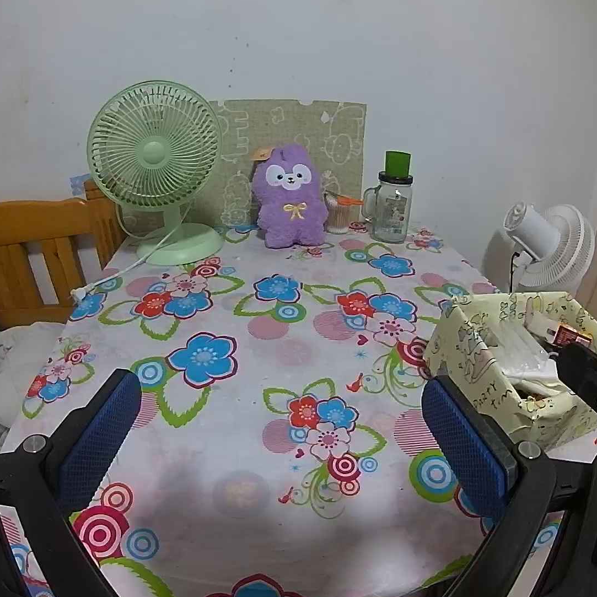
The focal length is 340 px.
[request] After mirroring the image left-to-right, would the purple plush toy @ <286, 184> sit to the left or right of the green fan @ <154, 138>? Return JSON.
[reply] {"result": "left"}
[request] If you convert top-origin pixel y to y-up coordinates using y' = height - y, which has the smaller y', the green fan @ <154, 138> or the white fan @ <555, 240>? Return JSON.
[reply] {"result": "the white fan"}
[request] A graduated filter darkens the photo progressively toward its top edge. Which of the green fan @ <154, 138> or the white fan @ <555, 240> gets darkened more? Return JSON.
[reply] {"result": "the green fan"}
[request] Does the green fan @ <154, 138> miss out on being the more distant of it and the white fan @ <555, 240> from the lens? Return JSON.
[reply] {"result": "yes"}
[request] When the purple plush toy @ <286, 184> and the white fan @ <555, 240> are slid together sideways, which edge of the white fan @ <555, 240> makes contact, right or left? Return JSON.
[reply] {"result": "left"}
